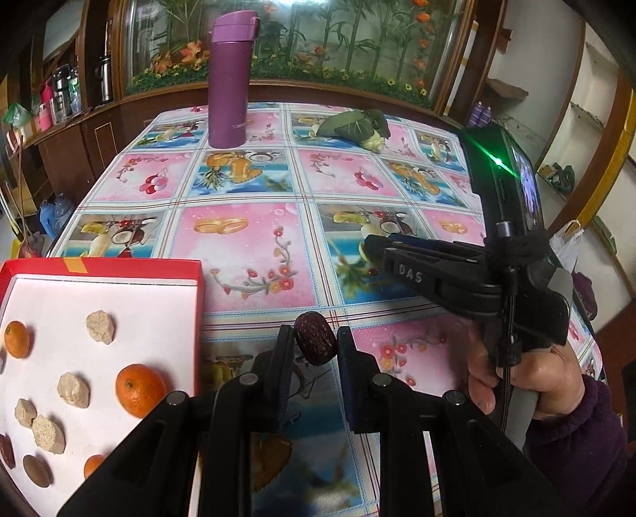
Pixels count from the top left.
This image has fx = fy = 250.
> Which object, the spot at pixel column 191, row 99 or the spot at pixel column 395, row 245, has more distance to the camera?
the spot at pixel column 191, row 99
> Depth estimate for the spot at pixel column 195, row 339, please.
124mm
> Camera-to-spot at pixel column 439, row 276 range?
112mm
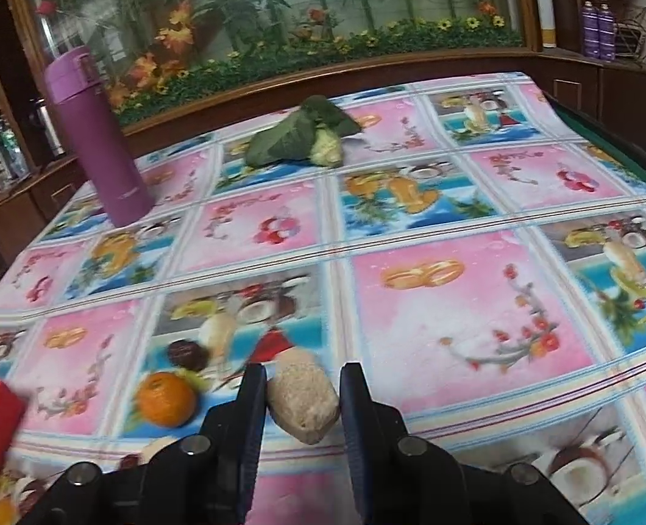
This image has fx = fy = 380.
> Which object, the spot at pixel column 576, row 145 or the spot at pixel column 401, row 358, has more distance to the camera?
the spot at pixel column 576, row 145
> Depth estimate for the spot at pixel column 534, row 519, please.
51mm
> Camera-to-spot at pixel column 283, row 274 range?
267mm
